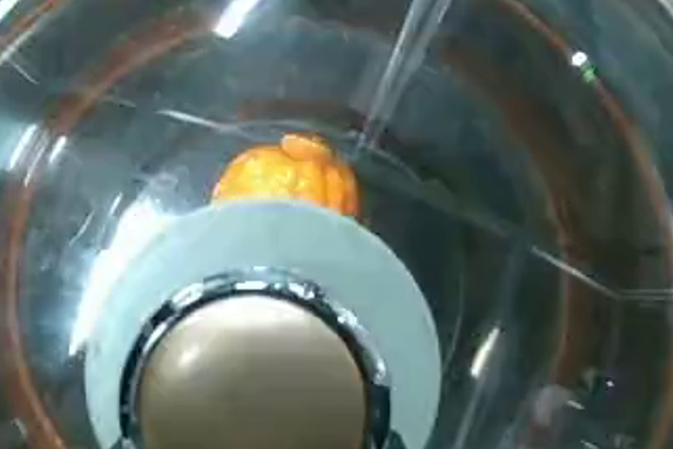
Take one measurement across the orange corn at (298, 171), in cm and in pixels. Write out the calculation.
True span ≈ 3.7 cm
Opposite edges: (228, 164), (355, 178)
Apparent span = √((355 − 228)² + (178 − 164)²) = 128 px
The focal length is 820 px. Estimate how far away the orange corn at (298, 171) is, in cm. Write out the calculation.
Distance from the camera = focal length × true span / apparent span = 820 × 3.7 / 128 = 23.7 cm
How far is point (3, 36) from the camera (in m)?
0.196
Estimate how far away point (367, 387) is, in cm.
13.3
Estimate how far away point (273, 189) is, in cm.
22.4
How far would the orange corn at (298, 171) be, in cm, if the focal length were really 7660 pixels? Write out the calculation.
Distance from the camera = focal length × true span / apparent span = 7660 × 3.7 / 128 = 221.4 cm
